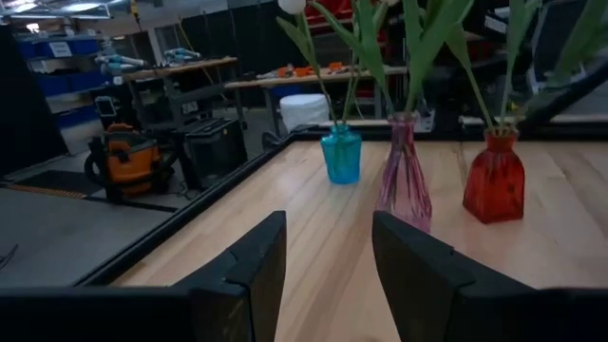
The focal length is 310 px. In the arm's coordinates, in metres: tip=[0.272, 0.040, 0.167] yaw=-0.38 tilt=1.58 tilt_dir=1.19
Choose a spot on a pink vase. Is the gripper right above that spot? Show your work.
Pink vase: pixel (404, 200)
Where the gripper would land: below the picture
Offset right in the picture ≈ 0.098 m
Offset up in the picture ≈ 0.236 m
Picture right, in the arm's axes = (cos(yaw), sin(yaw)) = (cos(-0.38), sin(-0.38)) = (0.929, -0.371)
Picture up, in the arm's axes = (-sin(yaw), cos(yaw)) = (0.371, 0.929)
Move = offset right × picture right + offset up × picture up = 0.098 × (0.929, -0.371) + 0.236 × (0.371, 0.929) = (0.179, 0.183) m
Target = tip + move = (0.272, 0.040) + (0.179, 0.183) = (0.451, 0.223) m
Length of the move = √(0.179² + 0.183²) = 0.256 m
Lined up (within 0.02 m)? 0.256 ≥ 0.02, so no
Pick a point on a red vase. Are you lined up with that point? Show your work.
Red vase: pixel (492, 200)
Where the gripper would land: below the picture
Offset right in the picture ≈ 0.203 m
Offset up in the picture ≈ 0.235 m
Picture right, in the arm's axes = (cos(yaw), sin(yaw)) = (cos(-0.38), sin(-0.38)) = (0.929, -0.371)
Picture up, in the arm's axes = (-sin(yaw), cos(yaw)) = (0.371, 0.929)
Move = offset right × picture right + offset up × picture up = 0.203 × (0.929, -0.371) + 0.235 × (0.371, 0.929) = (0.276, 0.143) m
Target = tip + move = (0.272, 0.040) + (0.276, 0.143) = (0.548, 0.183) m
Length of the move = √(0.276² + 0.143²) = 0.311 m
Lined up (within 0.02 m)? 0.311 ≥ 0.02, so no
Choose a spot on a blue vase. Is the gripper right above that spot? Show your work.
Blue vase: pixel (340, 143)
Where the gripper would land: below the picture
Offset right in the picture ≈ 0.042 m
Offset up in the picture ≈ 0.401 m
Picture right, in the arm's axes = (cos(yaw), sin(yaw)) = (cos(-0.38), sin(-0.38)) = (0.929, -0.371)
Picture up, in the arm's axes = (-sin(yaw), cos(yaw)) = (0.371, 0.929)
Move = offset right × picture right + offset up × picture up = 0.042 × (0.929, -0.371) + 0.401 × (0.371, 0.929) = (0.188, 0.357) m
Target = tip + move = (0.272, 0.040) + (0.188, 0.357) = (0.460, 0.397) m
Length of the move = √(0.188² + 0.357²) = 0.403 m
Lined up (within 0.02 m)? 0.403 ≥ 0.02, so no
